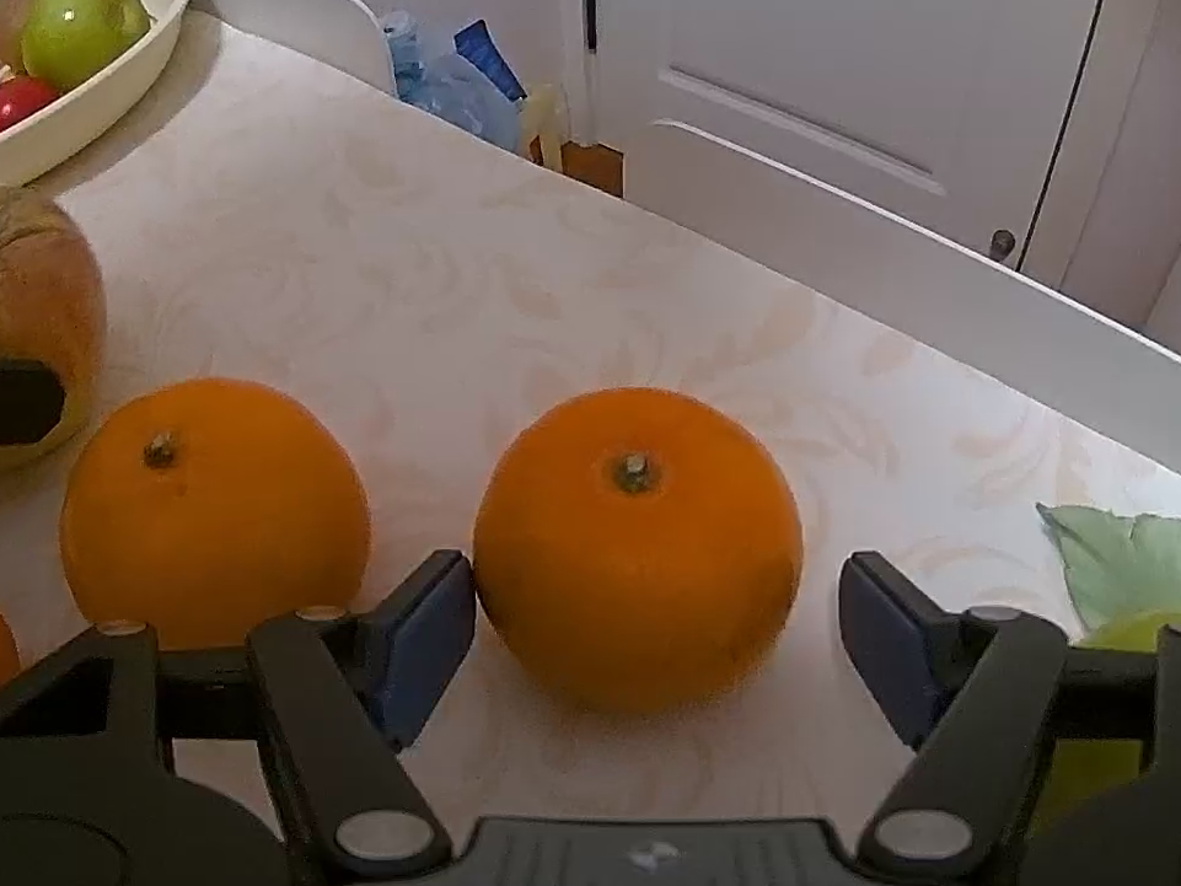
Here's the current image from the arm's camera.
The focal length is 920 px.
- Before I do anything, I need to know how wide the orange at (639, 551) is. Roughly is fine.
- 2 inches.
